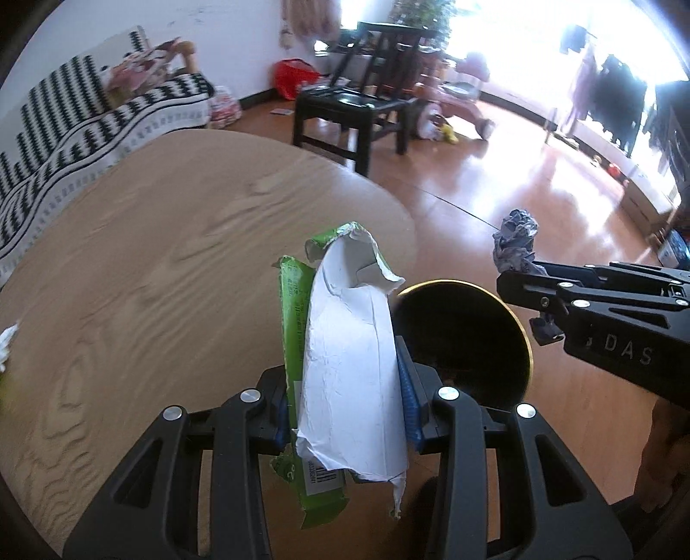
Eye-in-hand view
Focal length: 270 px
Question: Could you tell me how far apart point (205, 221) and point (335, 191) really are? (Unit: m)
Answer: 0.113

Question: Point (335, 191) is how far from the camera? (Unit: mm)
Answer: 216

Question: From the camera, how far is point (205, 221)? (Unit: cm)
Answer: 19.7

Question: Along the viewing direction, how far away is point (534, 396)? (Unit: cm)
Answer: 50.0

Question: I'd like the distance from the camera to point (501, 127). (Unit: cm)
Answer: 160.2

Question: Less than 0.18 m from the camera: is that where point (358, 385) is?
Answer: yes

